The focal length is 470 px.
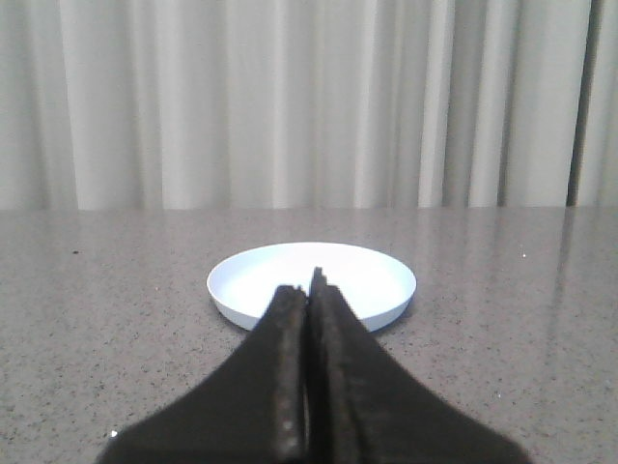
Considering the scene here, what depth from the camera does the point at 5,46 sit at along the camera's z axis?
70.0 cm

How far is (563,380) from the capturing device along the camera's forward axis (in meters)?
0.305

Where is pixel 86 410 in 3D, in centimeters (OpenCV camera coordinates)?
(-12.9, 11.6, 27.7)

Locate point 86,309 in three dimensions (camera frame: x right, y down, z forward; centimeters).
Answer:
(-19.0, 8.5, 40.7)

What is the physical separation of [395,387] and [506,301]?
385 millimetres

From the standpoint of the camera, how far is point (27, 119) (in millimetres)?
735

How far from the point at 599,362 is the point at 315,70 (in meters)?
0.547

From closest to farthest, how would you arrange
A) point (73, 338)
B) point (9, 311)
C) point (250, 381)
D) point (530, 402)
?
1. point (250, 381)
2. point (530, 402)
3. point (73, 338)
4. point (9, 311)

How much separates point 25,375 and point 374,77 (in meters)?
0.581

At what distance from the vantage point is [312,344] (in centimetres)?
10.4

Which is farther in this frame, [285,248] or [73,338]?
[285,248]

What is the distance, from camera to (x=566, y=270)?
49.7cm

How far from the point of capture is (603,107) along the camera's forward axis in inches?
29.64

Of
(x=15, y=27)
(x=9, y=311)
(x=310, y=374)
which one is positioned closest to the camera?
(x=310, y=374)

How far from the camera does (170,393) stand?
29.1 cm

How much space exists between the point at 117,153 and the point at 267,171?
23.6 centimetres

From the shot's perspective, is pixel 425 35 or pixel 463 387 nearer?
pixel 463 387

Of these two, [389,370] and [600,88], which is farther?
[600,88]

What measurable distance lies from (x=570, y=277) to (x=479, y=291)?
0.107 m

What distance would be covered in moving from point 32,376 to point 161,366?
3.19 inches

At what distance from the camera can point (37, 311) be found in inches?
15.86

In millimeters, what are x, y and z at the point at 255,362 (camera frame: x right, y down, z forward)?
(-9, 26, 80)

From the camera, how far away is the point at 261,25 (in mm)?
707
